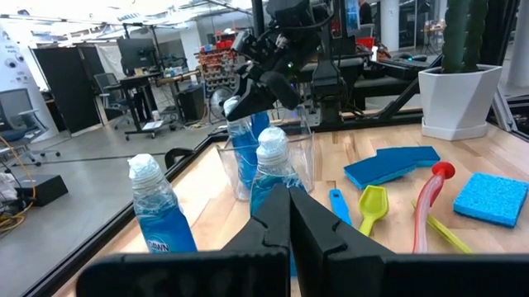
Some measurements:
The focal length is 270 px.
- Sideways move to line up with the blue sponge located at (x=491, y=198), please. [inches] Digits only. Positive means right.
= 10.9
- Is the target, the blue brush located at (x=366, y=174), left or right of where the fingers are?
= right
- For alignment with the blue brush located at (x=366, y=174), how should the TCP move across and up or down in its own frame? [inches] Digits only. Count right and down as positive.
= [6.1, 5.2]
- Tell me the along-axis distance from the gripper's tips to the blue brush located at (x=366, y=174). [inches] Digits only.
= 12.1
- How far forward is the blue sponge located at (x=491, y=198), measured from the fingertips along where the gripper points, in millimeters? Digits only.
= 202
